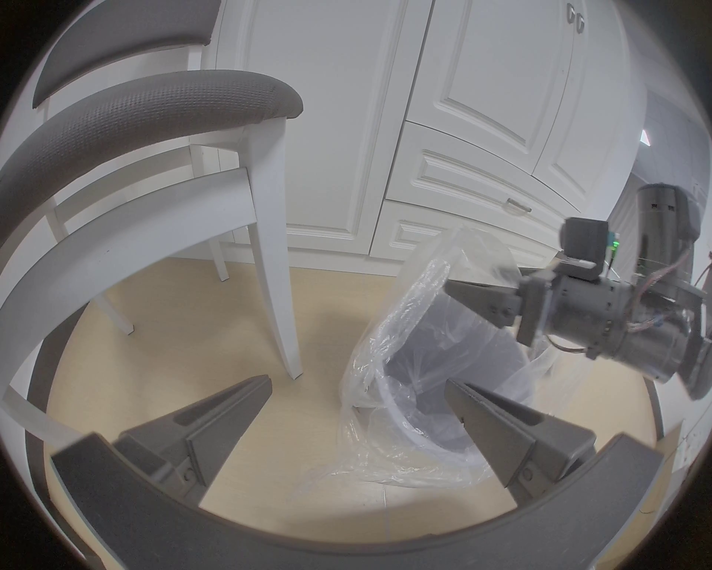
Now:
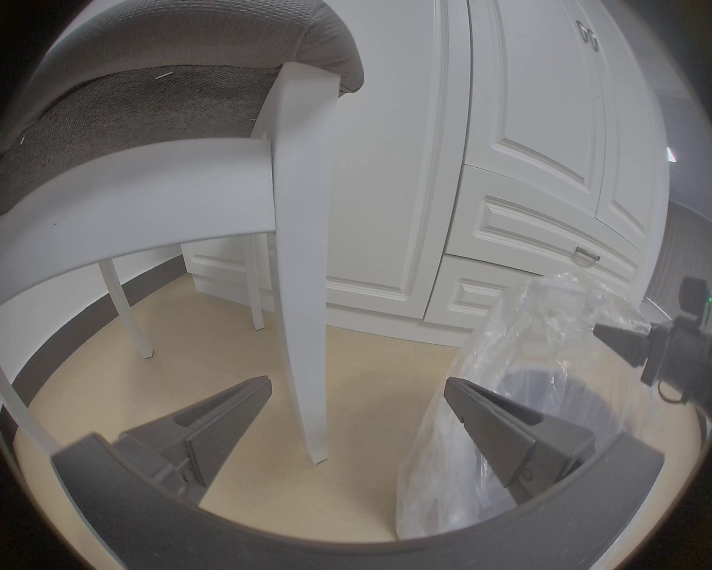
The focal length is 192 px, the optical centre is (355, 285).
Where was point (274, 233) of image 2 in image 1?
[255, 220]
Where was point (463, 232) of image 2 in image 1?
[402, 180]
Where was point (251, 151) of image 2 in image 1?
[238, 178]
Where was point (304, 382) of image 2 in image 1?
[279, 306]
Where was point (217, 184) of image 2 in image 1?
[222, 201]
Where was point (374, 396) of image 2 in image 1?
[332, 321]
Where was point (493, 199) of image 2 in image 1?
[430, 153]
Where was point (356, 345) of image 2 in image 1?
[314, 281]
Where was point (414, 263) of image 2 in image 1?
[358, 207]
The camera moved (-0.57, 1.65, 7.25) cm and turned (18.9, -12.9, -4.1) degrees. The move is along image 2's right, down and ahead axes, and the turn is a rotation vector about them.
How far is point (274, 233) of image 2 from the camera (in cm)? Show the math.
Same point in image 1: (255, 220)
Lens distortion: too large to triangulate
Estimated depth ≈ 7.7 cm
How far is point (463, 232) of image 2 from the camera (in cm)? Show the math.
Same point in image 1: (402, 180)
Lens distortion: too large to triangulate
Estimated depth ≈ 35.2 cm
